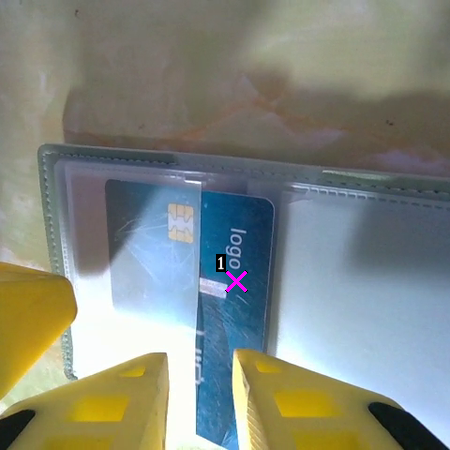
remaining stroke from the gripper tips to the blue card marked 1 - 1.7 cm
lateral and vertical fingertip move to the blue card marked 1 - right by 1.0 cm / up by 1.5 cm
